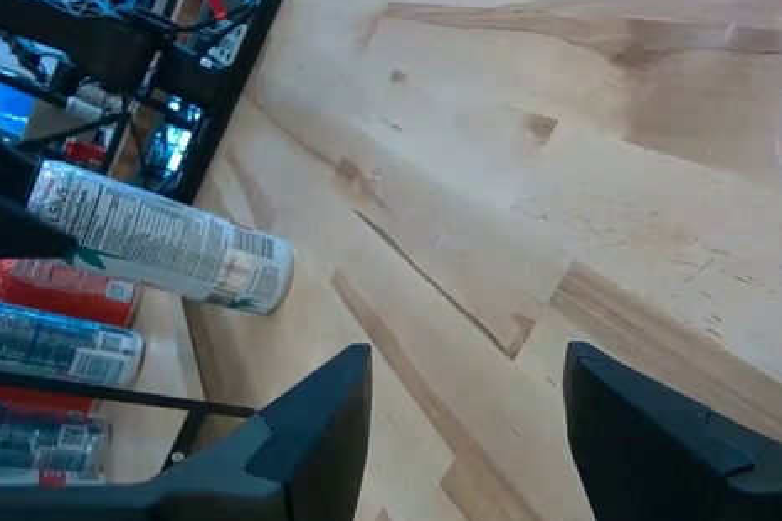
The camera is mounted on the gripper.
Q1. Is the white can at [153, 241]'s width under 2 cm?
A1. no

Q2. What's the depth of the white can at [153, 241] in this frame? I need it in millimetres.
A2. about 321 mm

